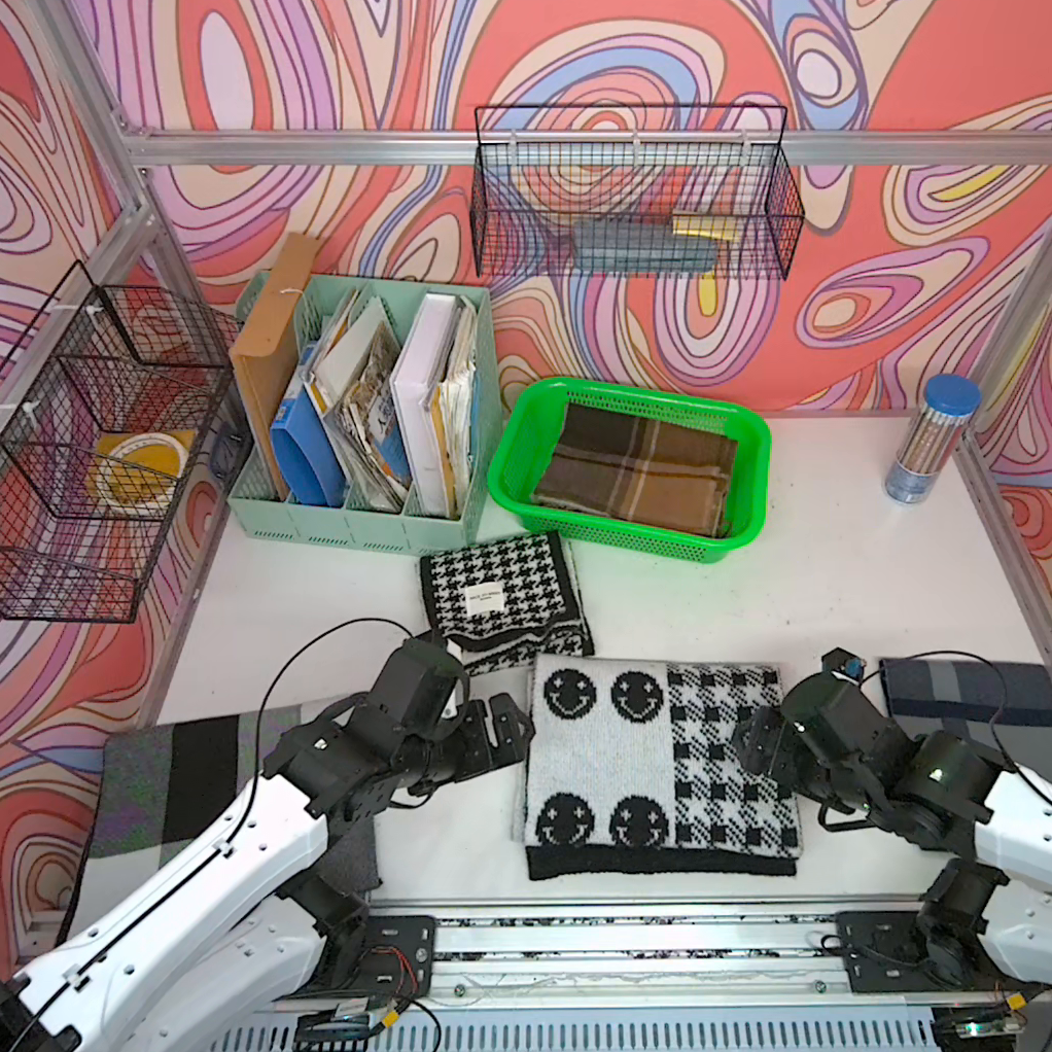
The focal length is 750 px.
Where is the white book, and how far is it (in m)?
(434, 374), 0.906 m
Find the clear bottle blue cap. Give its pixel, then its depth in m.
(951, 399), 0.981 m
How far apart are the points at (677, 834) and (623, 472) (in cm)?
49.2
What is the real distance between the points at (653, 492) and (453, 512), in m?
0.28
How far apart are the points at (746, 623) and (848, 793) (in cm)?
35.8
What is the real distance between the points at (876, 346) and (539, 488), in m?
0.57
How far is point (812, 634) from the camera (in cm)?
97.9
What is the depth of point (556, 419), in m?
1.15
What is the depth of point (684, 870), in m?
0.79
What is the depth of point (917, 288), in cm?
109.7
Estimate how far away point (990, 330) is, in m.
1.15
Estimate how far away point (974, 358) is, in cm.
118.6
